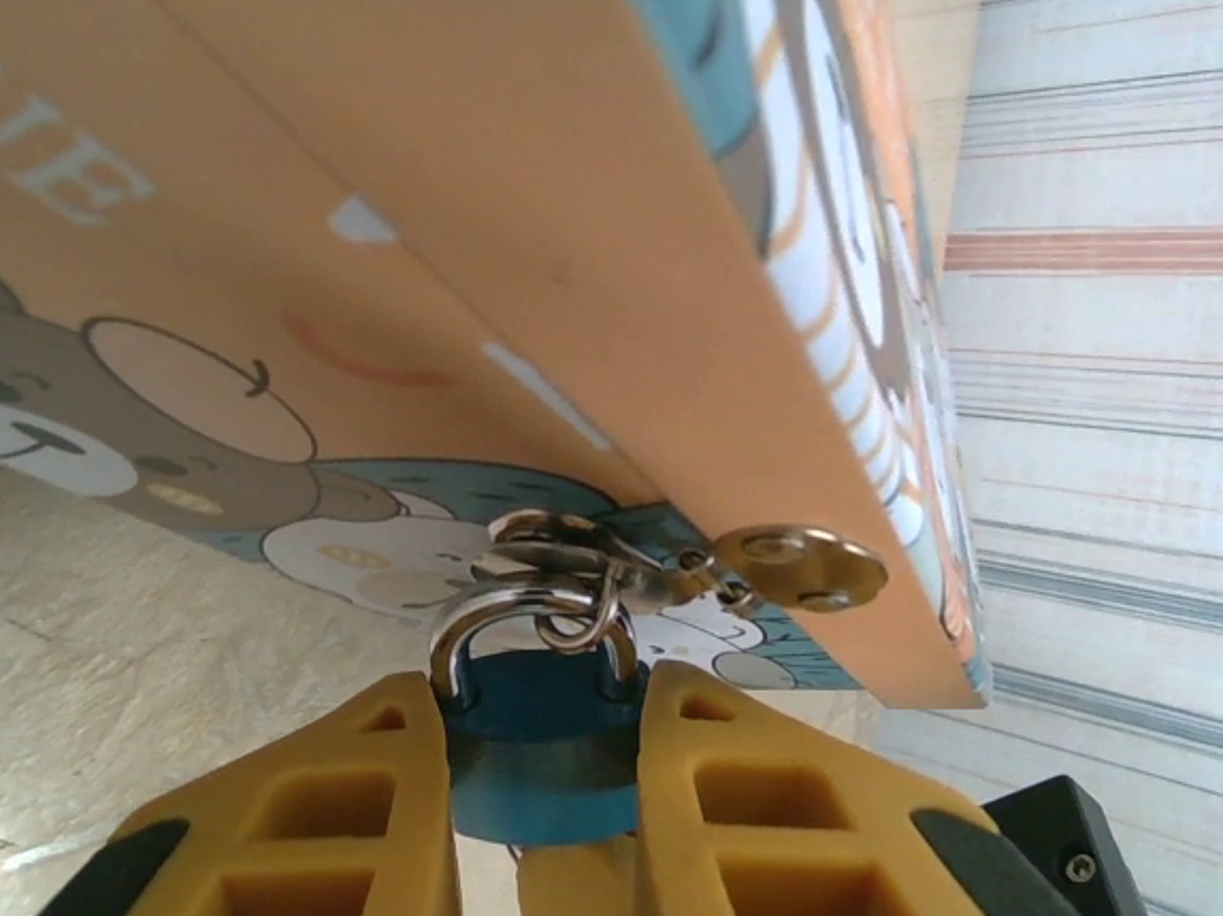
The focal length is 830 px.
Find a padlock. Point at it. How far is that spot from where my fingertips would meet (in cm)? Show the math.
Where the fingertips would meet: pixel (539, 717), depth ≈ 9.4 cm
Padlock: pixel (544, 723), depth ≈ 8.1 cm
Forward = object depth - fingertip depth = 8.1 - 9.4 = -1.3 cm
Right of the fingertips ≈ 0.0 cm
Down from the fingertips ≈ -0.4 cm
Total distance = sqrt(forward^2 + right^2 + down^2) = sqrt((-1.3)^2 + 0.0^2 + (-0.4)^2) = 1.4 cm
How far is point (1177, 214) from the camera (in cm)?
53.7
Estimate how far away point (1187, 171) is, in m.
0.537
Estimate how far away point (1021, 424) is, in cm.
57.2
